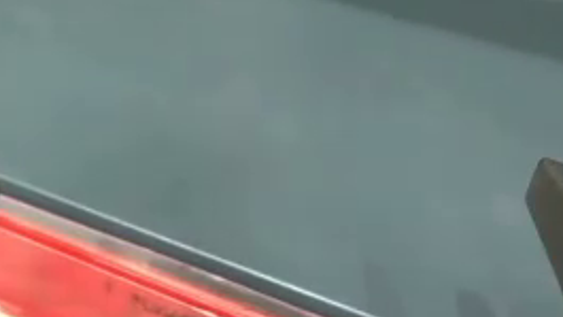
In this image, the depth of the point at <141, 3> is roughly 12 inches.
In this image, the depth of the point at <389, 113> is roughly 11 inches.
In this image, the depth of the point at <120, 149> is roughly 10 inches.
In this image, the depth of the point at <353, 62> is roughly 12 inches.
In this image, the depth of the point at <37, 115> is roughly 10 inches.
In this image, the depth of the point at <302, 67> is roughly 11 inches.
